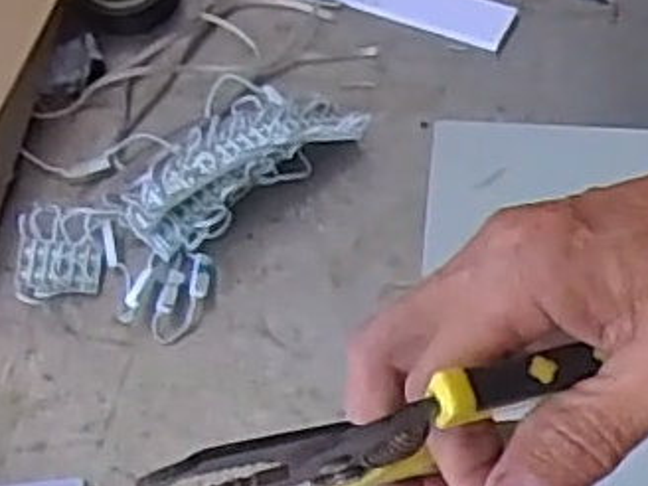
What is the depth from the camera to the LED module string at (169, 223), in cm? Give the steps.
Opposite edges: (19, 299), (368, 118)
True size across the view: about 20.9 cm
Apparent size = sqrt((368 - 19)^2 + (299 - 118)^2) = 393 px
Focal length: about 1100 px
Depth = focal length * true size / apparent size = 1100 * 20.9 / 393 = 58.5 cm
